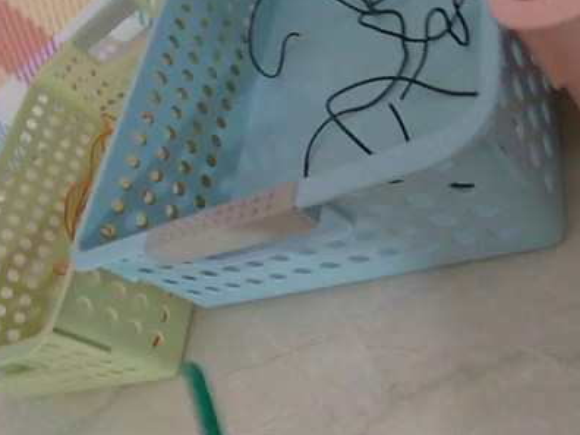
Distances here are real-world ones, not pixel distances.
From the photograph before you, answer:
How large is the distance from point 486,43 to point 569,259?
0.087 metres

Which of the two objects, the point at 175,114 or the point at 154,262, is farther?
the point at 175,114

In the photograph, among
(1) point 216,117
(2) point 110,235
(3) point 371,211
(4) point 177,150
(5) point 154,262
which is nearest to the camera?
(3) point 371,211

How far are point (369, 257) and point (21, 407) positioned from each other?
328 mm

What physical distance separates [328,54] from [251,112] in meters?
0.063

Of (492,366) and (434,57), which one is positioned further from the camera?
(434,57)

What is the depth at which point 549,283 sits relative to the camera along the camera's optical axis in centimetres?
20.1

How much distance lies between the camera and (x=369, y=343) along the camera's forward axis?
0.784 ft

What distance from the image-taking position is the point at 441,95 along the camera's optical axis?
27.7 centimetres

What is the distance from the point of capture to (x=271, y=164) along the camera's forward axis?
1.122 feet

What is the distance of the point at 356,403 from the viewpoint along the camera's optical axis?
0.229 meters

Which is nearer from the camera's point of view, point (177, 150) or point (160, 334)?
point (160, 334)

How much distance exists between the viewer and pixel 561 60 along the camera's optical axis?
0.521 ft

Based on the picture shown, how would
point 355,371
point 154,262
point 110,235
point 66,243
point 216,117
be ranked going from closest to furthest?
point 355,371, point 154,262, point 110,235, point 216,117, point 66,243

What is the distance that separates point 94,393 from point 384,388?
0.218m

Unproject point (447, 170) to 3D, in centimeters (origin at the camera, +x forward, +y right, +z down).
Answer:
(16.2, 4.4, -1.3)

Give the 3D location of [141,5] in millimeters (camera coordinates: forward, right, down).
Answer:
(440, -112, -159)

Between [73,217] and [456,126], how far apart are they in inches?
16.61

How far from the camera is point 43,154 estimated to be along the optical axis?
49.9 cm

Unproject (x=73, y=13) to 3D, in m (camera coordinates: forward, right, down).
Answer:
(0.552, -0.205, -0.192)

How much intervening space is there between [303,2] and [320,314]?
9.52 inches

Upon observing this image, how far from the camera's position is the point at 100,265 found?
0.250 metres

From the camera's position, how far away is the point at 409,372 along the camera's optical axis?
8.67 inches
